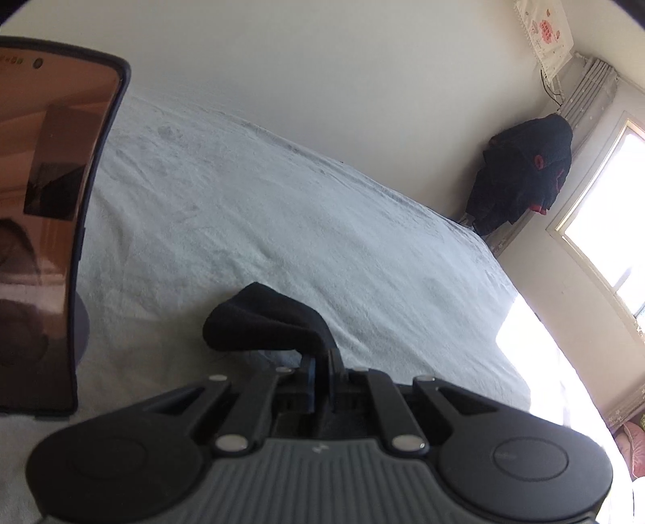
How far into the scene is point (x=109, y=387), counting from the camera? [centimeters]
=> 12.9
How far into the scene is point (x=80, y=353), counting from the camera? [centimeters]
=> 13.0
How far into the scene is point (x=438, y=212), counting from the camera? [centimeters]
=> 207.2
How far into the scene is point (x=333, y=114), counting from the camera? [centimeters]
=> 128.0
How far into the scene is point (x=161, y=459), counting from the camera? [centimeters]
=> 4.9
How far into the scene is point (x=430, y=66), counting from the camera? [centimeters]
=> 121.0
